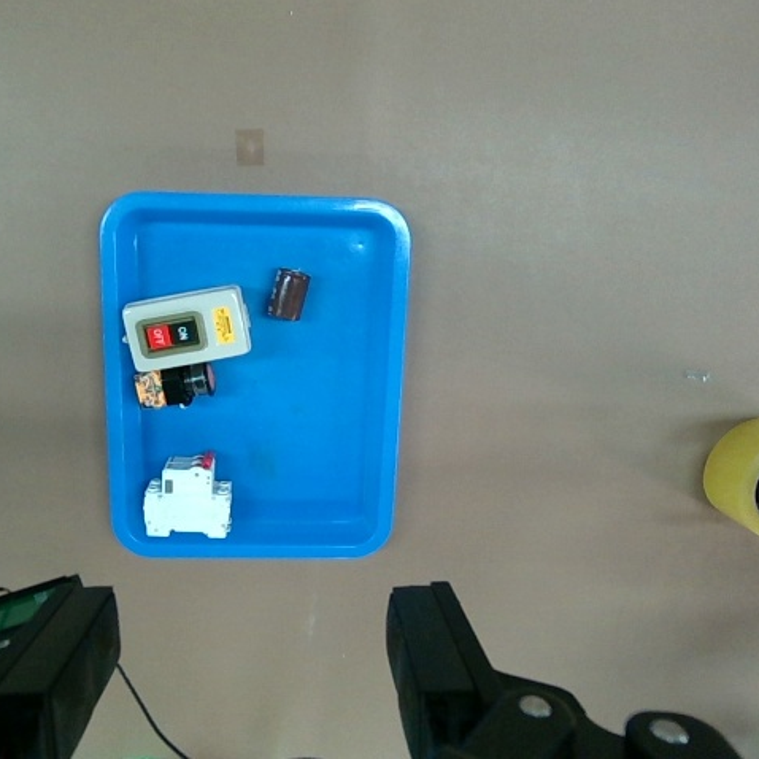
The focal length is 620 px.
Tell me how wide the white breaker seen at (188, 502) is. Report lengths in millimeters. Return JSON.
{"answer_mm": 78}
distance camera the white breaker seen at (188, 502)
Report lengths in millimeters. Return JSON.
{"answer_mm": 561}
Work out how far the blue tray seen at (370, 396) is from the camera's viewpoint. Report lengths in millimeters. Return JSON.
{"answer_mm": 581}
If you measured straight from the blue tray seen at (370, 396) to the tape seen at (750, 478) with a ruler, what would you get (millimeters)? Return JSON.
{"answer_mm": 364}
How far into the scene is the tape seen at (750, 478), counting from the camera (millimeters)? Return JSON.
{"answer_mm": 571}
